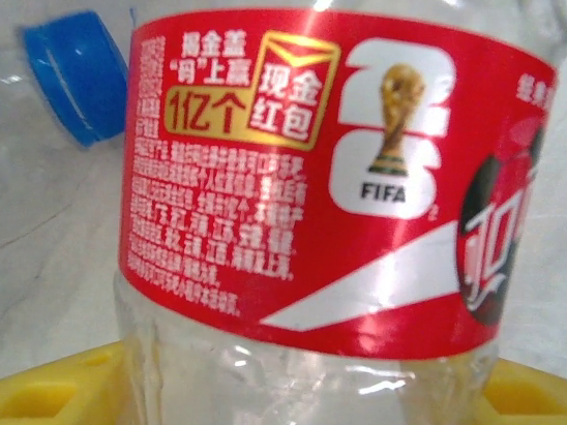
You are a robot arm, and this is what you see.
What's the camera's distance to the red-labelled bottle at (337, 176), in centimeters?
5.8
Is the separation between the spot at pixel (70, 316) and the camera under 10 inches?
Yes.
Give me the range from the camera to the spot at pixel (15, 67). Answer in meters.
0.119
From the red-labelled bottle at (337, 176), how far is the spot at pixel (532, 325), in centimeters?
13.6
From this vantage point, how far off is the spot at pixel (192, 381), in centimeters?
6.6
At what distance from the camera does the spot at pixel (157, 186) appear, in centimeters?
6.6
